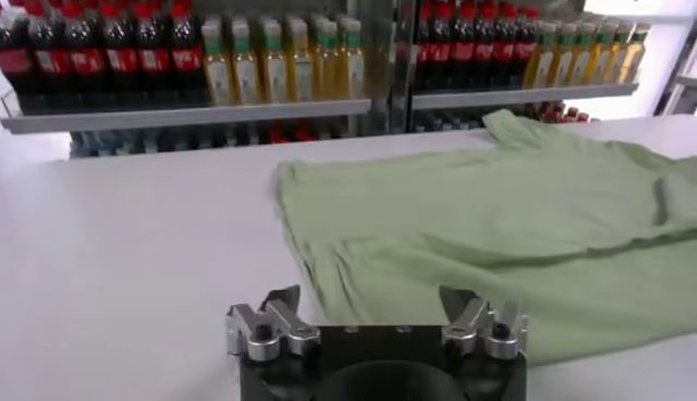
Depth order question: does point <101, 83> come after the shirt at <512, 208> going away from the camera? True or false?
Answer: True
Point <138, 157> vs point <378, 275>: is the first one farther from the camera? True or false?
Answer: True
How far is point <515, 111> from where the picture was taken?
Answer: Approx. 139.6 cm
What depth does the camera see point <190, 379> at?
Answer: Approx. 22.0 cm
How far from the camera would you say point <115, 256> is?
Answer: Approx. 31.5 cm
